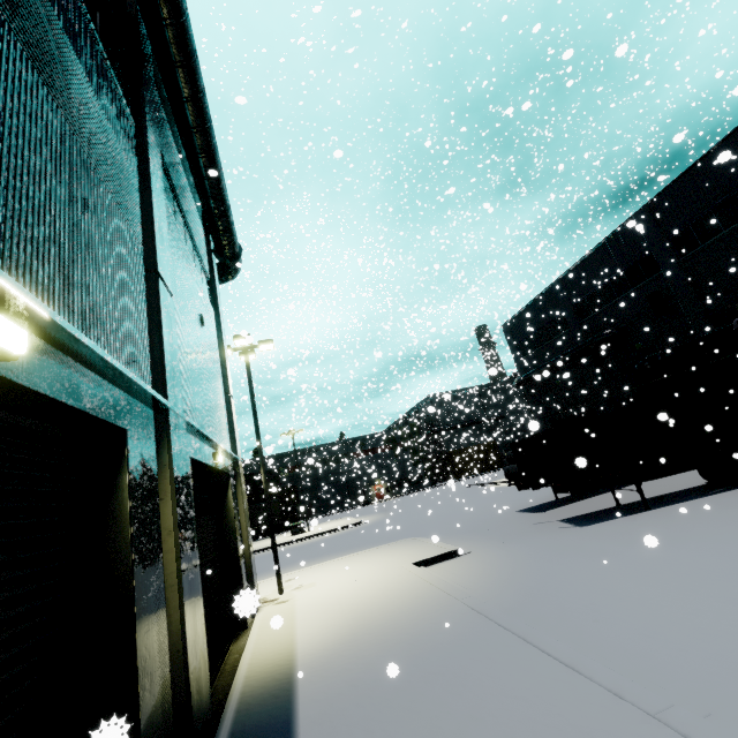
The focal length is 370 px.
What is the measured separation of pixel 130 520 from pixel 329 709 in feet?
13.7

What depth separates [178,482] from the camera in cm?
571

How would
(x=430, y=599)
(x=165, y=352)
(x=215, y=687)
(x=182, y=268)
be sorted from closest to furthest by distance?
(x=165, y=352)
(x=215, y=687)
(x=430, y=599)
(x=182, y=268)

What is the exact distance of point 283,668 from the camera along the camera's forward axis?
734 centimetres

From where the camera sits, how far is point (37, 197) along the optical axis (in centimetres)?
352

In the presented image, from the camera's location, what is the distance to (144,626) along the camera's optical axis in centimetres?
427

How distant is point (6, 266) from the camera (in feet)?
9.57

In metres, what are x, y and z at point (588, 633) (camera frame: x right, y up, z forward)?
(3.81, -4.59, 6.40)

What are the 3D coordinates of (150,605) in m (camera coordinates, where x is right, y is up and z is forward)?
(-2.67, -2.89, 4.51)

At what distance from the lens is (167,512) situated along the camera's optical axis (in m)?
5.35

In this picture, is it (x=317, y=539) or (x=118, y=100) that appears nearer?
(x=118, y=100)

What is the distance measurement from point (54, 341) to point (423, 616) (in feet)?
28.1

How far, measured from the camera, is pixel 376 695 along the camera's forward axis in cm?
559

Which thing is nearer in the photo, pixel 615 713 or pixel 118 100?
pixel 615 713

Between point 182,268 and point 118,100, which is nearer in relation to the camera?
point 118,100

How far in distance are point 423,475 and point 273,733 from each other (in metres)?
61.0

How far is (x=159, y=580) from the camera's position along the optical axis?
16.1ft

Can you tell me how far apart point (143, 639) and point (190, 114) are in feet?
38.0

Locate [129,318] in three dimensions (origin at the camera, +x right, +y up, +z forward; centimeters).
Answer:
(-351, 74, 541)

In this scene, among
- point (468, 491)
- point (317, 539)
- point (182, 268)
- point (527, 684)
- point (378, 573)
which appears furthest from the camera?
point (468, 491)

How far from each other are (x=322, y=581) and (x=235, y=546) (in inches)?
165

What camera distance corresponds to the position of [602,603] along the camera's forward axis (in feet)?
24.1

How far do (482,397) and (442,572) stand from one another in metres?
61.8
